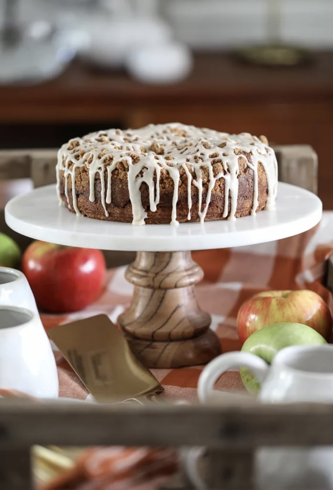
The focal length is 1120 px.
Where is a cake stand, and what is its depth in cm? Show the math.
Position in the image: (164, 263)
Endpoints: (7, 222), (311, 227)
Size in pixels = √((311 − 7)² + (227 − 222)²) = 304 px
Physical size ≈ 30.4 cm
Distance = focal length × physical size ÷ size in pixels = 1120 × 30.4 ÷ 304 = 112.0 cm
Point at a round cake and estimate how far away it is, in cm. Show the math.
Position in the image: (166, 174)
Endpoints: (58, 176), (275, 174)
Size in pixels = √((275 − 58)² + (176 − 174)²) = 217 px
Physical size ≈ 21.2 cm
Distance = focal length × physical size ÷ size in pixels = 1120 × 21.2 ÷ 217 = 109.4 cm
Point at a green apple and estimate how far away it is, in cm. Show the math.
Position in the image: (274, 344)
Endpoints: (239, 370), (307, 326)
Size in pixels = √((307 − 239)² + (370 − 326)²) = 81 px
Physical size ≈ 7.2 cm
Distance = focal length × physical size ÷ size in pixels = 1120 × 7.2 ÷ 81 = 99.6 cm
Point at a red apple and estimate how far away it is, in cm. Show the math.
Position in the image: (63, 275)
Endpoints: (22, 265), (102, 285)
Size in pixels = √((102 − 22)² + (285 − 265)²) = 82 px
Physical size ≈ 9.3 cm
Distance = focal length × physical size ÷ size in pixels = 1120 × 9.3 ÷ 82 = 127.0 cm
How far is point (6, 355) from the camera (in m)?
0.905
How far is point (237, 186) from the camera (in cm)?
108.5
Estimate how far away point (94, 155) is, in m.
1.101
